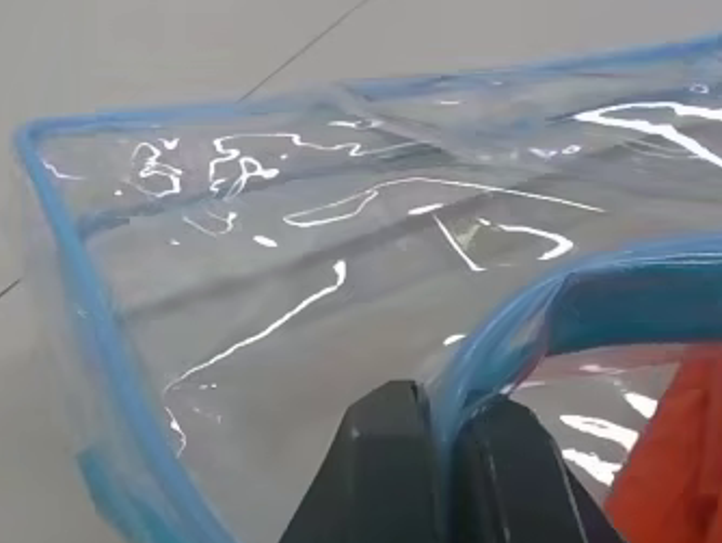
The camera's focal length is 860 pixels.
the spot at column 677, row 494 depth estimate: 16.2cm.
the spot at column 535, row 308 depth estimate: 9.2cm.
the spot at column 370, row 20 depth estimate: 35.7cm.
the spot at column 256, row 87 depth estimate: 32.1cm.
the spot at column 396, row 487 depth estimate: 6.8cm.
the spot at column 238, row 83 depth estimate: 32.5cm.
